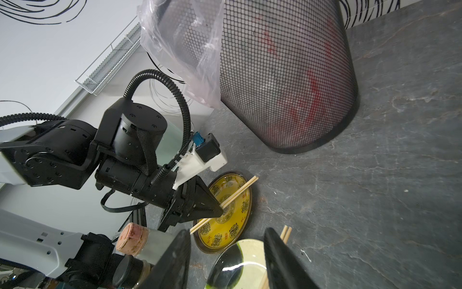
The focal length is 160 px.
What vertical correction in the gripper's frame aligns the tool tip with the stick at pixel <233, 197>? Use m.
down: 0.124 m
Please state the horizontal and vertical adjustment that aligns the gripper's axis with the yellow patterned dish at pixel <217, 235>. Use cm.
left: 1.8 cm, then down: 18.4 cm
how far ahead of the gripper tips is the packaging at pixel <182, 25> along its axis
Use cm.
around 12.5 cm
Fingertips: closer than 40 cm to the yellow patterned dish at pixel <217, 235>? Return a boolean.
true
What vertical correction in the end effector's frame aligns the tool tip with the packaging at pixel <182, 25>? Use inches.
up: 4.5 in
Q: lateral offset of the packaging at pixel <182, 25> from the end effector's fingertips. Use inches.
left: 1.8 in
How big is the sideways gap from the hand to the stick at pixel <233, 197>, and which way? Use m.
right: 0.011 m
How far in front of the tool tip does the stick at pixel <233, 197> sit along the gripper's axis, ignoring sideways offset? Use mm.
around 160 mm
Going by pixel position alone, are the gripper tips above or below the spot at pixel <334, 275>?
above
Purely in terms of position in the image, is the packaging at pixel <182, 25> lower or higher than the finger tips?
higher
